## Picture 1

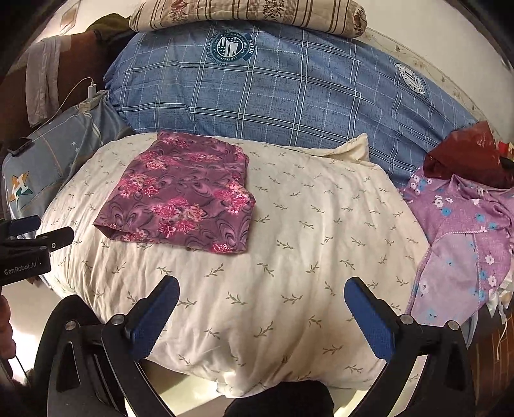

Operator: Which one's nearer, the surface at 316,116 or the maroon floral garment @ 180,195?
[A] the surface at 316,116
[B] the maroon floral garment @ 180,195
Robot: [B] the maroon floral garment @ 180,195
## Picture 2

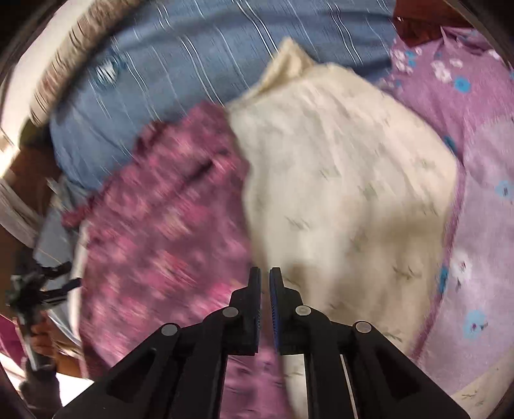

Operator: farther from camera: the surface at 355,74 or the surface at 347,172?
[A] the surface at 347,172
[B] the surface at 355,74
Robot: [B] the surface at 355,74
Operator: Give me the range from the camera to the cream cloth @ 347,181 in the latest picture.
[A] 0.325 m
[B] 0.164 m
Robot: [B] 0.164 m
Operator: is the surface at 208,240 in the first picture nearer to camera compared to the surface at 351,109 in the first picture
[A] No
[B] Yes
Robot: [B] Yes
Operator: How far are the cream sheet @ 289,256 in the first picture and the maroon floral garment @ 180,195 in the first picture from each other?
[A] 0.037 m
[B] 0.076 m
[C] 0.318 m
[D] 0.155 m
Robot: [D] 0.155 m
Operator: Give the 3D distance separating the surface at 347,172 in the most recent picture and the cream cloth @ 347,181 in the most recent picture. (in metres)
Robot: 0.010 m.
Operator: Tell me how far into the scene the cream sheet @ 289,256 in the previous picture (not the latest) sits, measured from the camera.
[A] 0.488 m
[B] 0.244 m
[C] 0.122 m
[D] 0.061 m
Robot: [B] 0.244 m
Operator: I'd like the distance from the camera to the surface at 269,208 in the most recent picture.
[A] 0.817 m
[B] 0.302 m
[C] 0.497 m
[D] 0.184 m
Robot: [D] 0.184 m
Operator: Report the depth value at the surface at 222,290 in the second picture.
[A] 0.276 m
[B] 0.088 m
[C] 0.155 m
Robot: [C] 0.155 m
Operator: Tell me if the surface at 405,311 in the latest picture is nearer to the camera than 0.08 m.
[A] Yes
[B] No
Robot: [B] No
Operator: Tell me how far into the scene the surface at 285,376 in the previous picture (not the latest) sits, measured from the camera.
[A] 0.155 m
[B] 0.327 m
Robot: [A] 0.155 m
